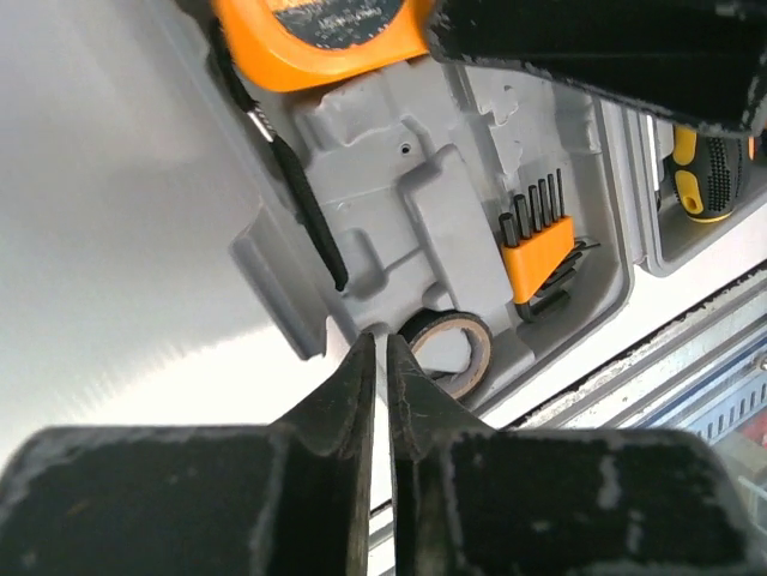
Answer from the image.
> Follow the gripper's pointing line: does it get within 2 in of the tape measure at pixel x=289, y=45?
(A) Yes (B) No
B
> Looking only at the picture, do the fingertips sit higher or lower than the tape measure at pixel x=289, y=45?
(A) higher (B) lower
B
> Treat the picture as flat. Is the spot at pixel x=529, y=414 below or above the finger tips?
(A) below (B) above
A
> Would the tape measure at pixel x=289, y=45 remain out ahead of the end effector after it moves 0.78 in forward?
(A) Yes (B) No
A
